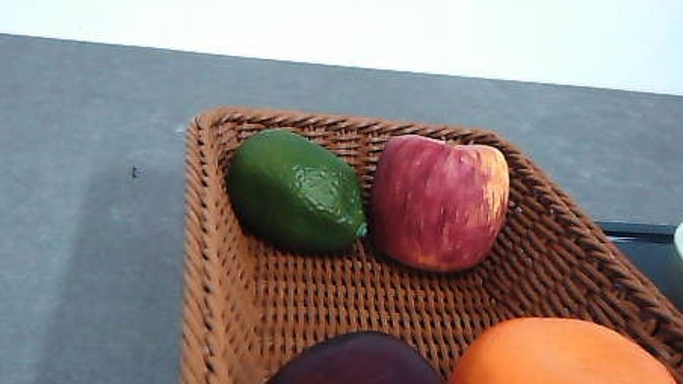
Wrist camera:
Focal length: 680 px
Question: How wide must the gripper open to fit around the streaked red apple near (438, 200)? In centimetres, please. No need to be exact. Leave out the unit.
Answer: 7

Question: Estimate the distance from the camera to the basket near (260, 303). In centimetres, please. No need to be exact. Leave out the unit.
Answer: 34

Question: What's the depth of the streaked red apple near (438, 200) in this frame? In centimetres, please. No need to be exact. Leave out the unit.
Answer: 34

